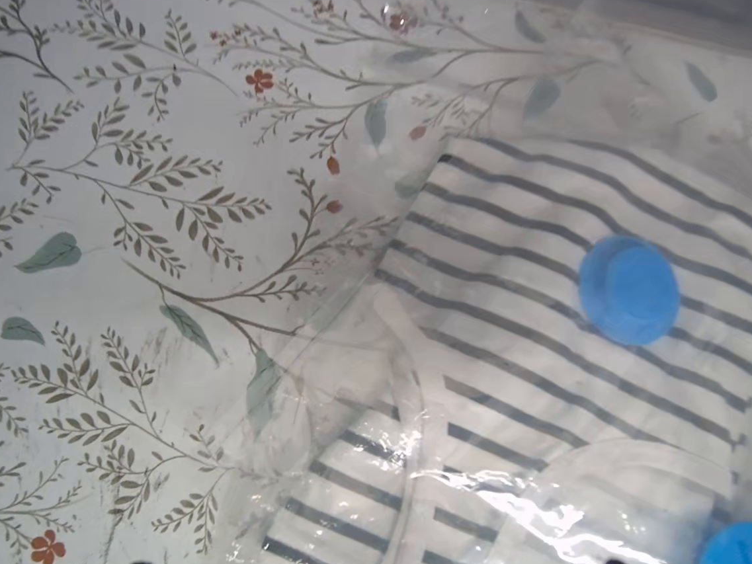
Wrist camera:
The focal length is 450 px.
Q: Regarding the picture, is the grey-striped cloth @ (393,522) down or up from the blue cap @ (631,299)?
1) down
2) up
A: 1
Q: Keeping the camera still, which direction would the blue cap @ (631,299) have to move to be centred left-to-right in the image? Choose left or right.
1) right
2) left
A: 2
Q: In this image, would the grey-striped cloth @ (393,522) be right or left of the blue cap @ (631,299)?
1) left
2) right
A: 1
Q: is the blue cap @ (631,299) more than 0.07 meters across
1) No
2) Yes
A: 1
